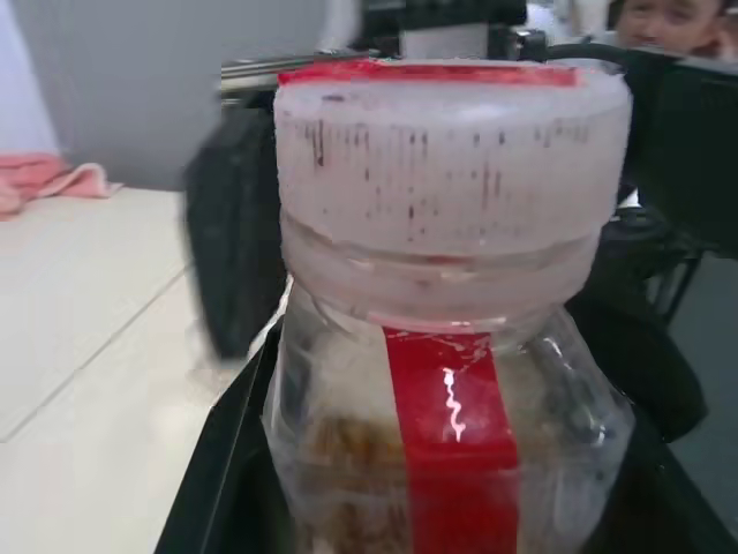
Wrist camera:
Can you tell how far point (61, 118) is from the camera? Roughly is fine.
Depth: 0.78 meters.
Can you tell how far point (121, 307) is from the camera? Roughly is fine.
Depth: 0.44 meters.
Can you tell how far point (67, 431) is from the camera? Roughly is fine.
Depth: 0.32 meters.
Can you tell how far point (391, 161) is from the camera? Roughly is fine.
Depth: 0.06 meters.
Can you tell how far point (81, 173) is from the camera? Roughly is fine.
Depth: 0.70 meters.
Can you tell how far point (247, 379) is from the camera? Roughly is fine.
Depth: 0.07 meters.
